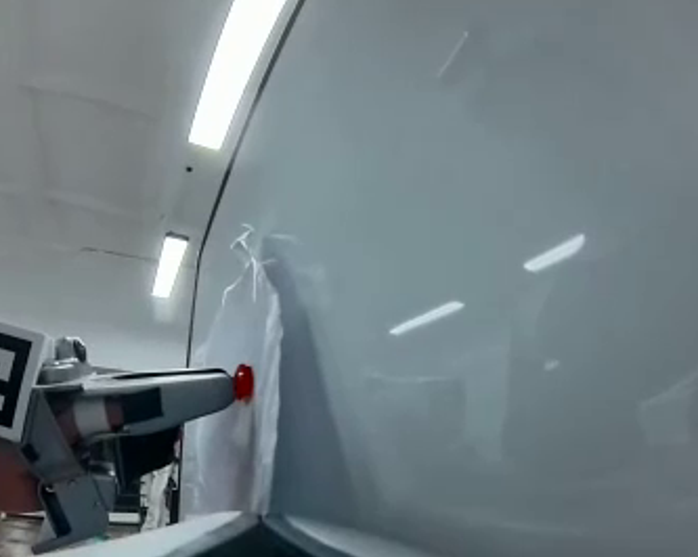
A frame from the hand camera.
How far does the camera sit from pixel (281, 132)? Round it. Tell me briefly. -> Roughly 28 cm from the viewpoint.
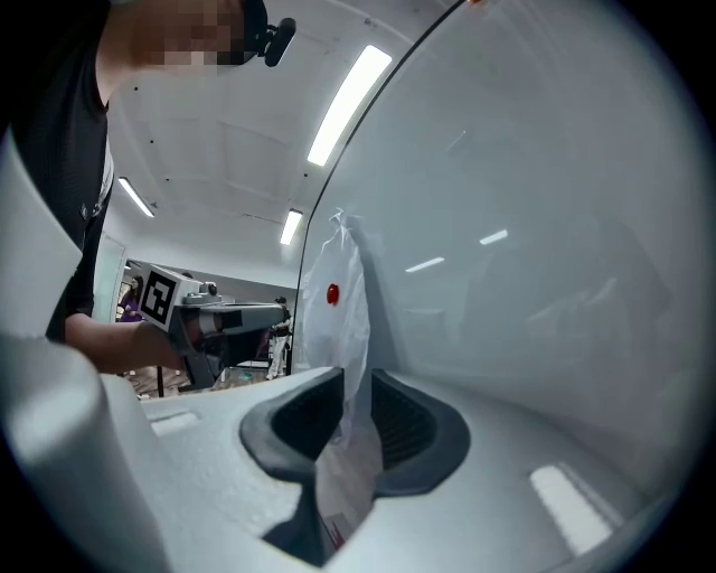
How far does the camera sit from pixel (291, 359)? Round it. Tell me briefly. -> Roughly 62 cm from the viewpoint.
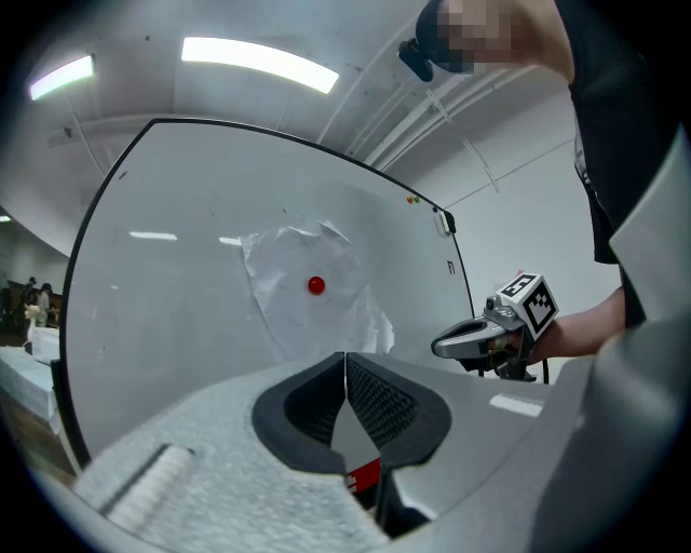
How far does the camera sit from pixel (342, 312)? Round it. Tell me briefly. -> Roughly 30 cm from the viewpoint.
